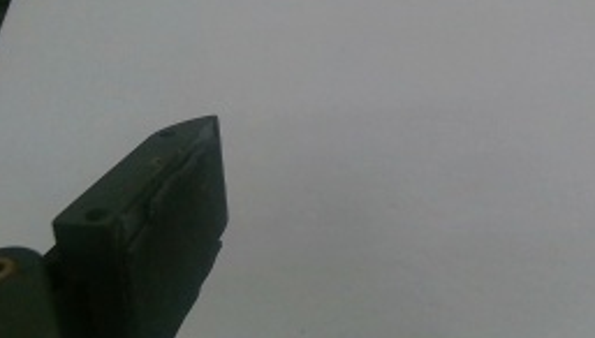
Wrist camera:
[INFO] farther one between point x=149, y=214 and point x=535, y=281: point x=535, y=281
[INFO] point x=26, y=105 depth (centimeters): 22.3
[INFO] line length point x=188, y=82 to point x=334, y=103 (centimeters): 6.4
